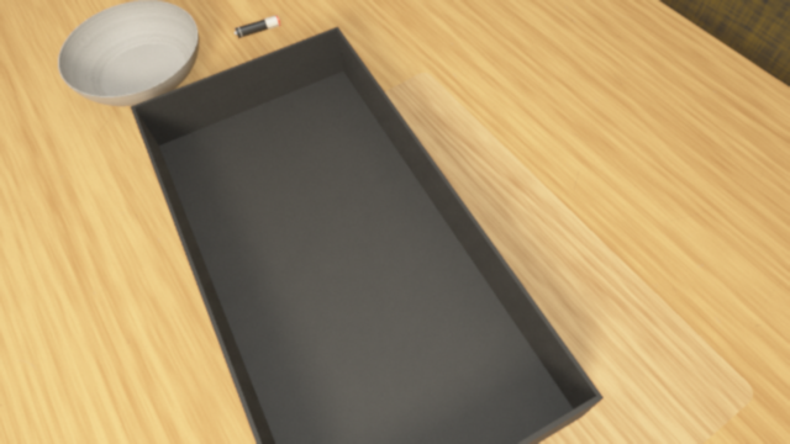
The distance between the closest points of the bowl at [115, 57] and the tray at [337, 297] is 1.2 inches.
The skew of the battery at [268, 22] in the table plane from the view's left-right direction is 22 deg.
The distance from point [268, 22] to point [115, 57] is 5.9 inches.
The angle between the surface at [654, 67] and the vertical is 90 deg.
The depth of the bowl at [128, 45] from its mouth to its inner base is 1.3 inches.
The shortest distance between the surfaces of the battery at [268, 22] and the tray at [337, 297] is 3.4 inches.
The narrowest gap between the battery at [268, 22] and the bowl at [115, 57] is 1.5 inches.
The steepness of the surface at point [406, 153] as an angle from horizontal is 88 deg.
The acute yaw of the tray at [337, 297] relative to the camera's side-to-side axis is 62 deg.
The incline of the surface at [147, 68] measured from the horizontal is 0 deg.
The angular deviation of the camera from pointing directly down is 31 deg.
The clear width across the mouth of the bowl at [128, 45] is 4.8 inches.
